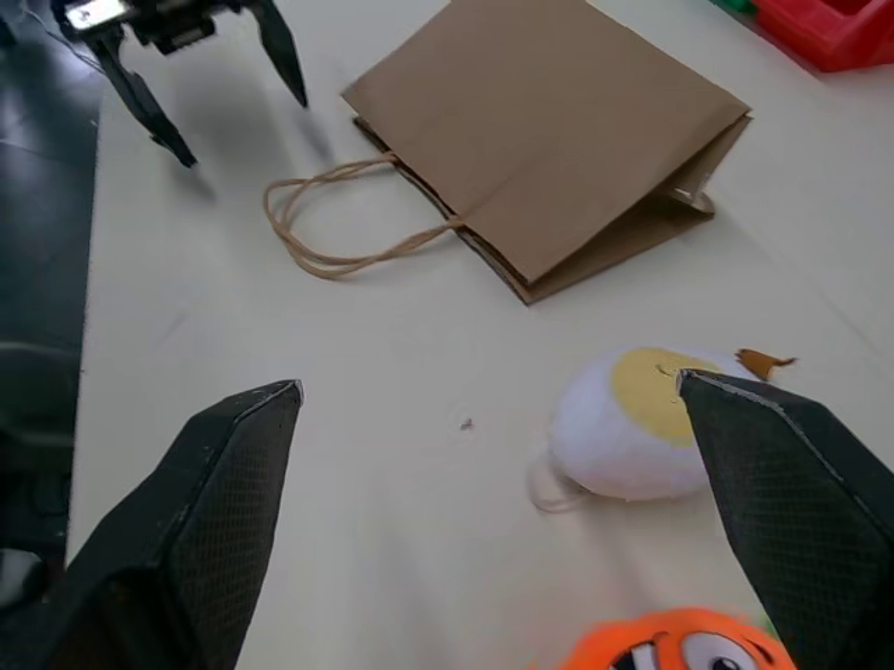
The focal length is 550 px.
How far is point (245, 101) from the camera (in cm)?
37.9
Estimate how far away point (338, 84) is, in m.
0.398
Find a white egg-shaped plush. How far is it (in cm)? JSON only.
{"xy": [622, 440], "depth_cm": 20.8}
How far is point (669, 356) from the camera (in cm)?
22.4
